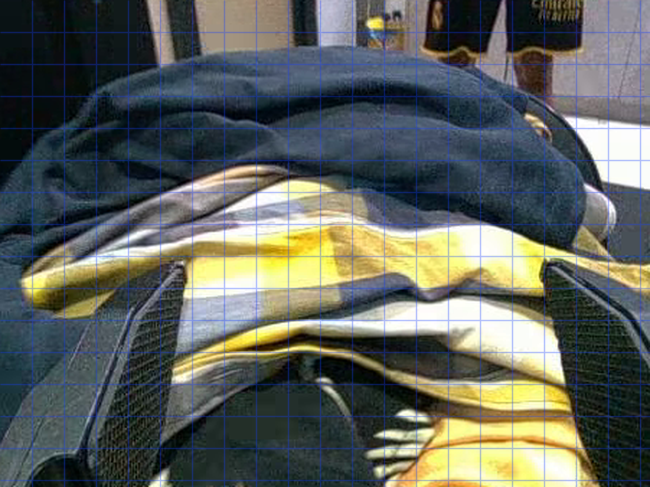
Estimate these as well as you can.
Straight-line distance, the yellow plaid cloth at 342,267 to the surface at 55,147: 0.212 m.
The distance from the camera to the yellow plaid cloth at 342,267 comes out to 0.259 m.
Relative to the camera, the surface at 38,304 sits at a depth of 0.262 m.
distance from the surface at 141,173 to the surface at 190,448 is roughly 0.177 m
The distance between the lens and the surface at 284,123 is 0.328 m.
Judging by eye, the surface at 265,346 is 0.237 m from the camera.
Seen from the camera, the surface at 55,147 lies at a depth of 0.356 m.
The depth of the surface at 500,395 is 0.247 m.
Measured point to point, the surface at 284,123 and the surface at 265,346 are 0.141 m apart.
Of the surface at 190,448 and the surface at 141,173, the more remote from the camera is the surface at 141,173.
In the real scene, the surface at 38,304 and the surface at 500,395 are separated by 0.203 m, point to point.
